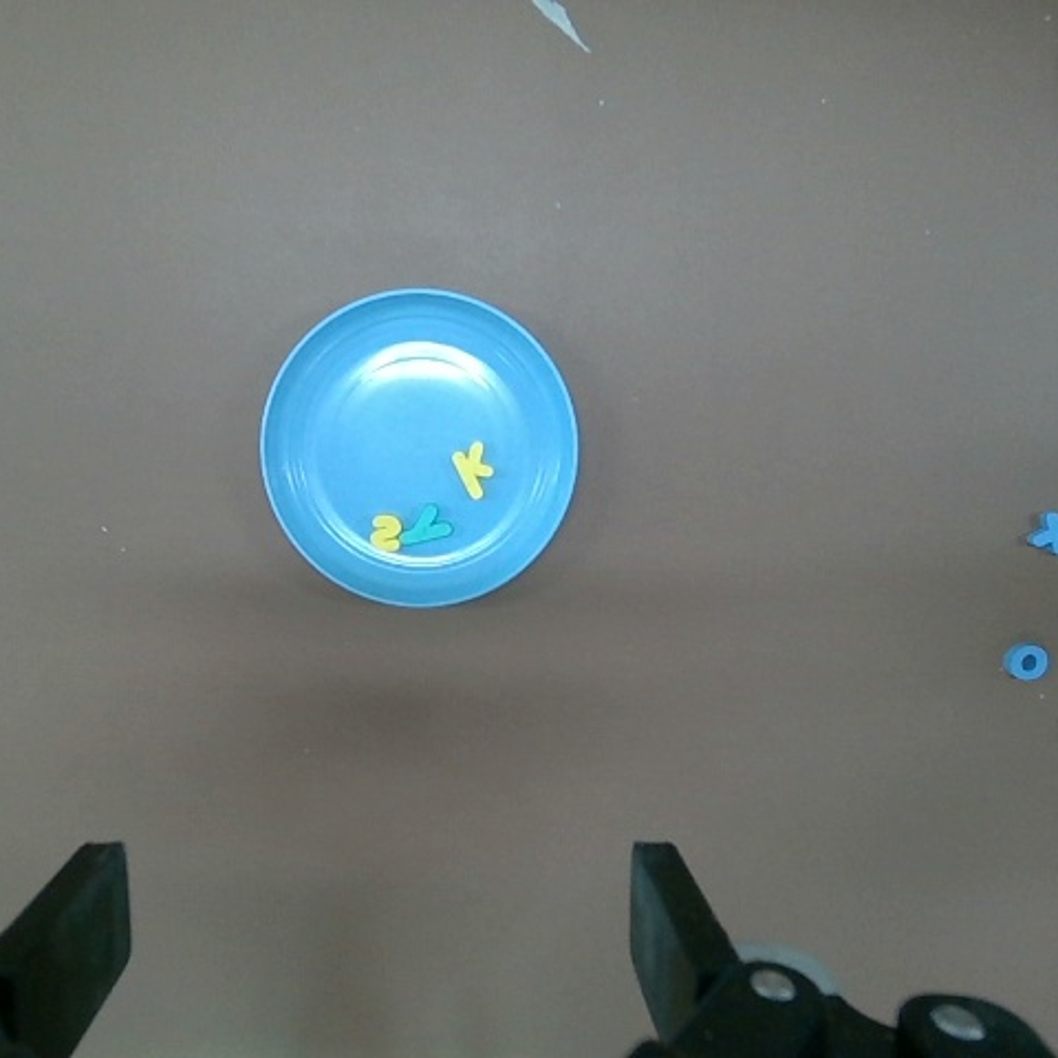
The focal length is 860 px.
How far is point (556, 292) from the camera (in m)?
0.540
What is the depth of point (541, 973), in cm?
61.3
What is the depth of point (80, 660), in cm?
58.0
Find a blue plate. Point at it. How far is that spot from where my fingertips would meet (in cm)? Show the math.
Where the fingertips would meet: at (382, 861), depth ≈ 16.4 cm
Blue plate: at (386, 408), depth ≈ 54.6 cm
Forward = object depth - fingertip depth = 54.6 - 16.4 = 38.2 cm
Right of the fingertips ≈ -2.1 cm
Down from the fingertips ≈ -14.5 cm
Straight-line distance = √(forward² + right² + down²) = √(38.2² + (-2.1)² + (-14.5)²) = 40.9 cm
